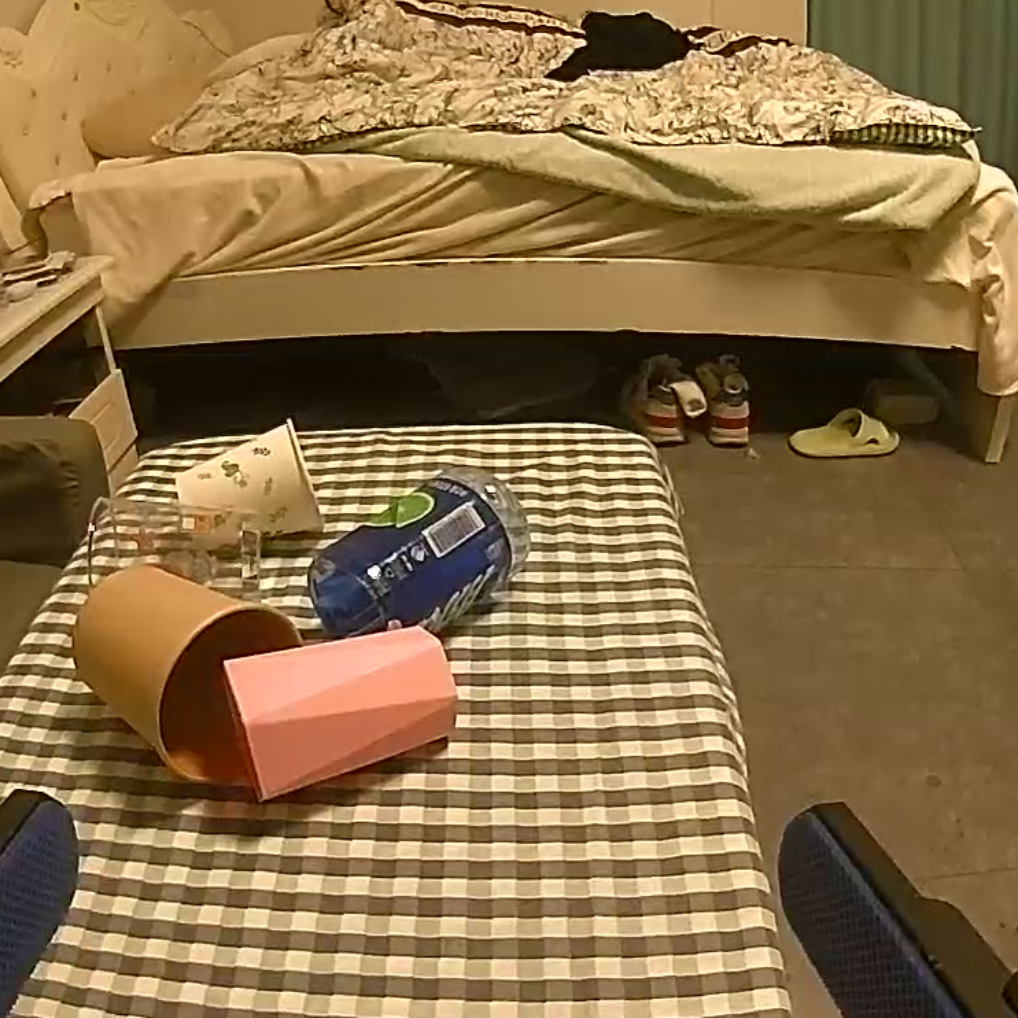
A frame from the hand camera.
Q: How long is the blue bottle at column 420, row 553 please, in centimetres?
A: 12.3
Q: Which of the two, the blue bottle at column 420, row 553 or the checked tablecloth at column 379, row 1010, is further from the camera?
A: blue bottle
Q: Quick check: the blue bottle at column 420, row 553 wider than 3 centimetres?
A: yes
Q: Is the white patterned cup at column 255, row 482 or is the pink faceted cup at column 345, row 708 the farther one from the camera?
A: white patterned cup
